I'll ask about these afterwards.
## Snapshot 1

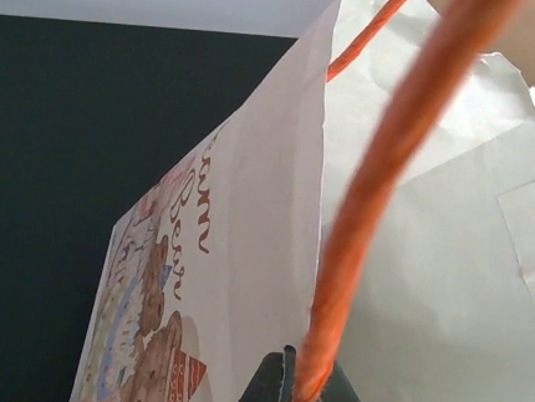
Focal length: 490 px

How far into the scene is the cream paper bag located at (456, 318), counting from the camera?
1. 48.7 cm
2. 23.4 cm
2

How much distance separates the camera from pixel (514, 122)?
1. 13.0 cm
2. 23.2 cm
2

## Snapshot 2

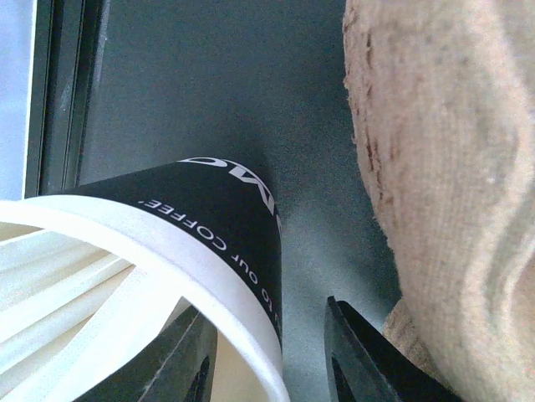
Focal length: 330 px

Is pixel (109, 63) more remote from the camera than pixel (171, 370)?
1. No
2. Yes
2

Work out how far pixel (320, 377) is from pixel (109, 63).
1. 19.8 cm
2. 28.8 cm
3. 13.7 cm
1

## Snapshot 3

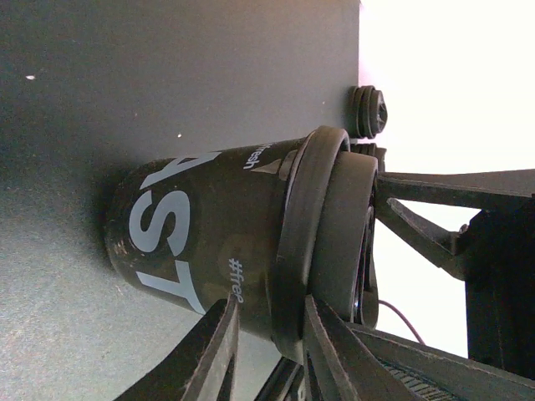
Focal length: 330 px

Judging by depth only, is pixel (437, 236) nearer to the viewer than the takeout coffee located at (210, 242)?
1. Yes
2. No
2

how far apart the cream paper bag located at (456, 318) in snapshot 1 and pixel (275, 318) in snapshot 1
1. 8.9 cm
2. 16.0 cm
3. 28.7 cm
2

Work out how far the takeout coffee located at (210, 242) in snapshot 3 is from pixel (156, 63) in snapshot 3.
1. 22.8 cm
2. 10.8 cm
2

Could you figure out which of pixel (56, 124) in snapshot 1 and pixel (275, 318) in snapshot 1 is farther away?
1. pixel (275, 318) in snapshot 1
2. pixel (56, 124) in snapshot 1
2

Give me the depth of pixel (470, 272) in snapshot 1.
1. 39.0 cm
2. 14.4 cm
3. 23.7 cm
3

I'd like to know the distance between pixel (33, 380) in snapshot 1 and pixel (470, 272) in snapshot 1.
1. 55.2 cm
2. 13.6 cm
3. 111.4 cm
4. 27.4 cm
4

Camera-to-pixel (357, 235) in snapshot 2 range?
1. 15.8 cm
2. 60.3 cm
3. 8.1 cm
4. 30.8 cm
1

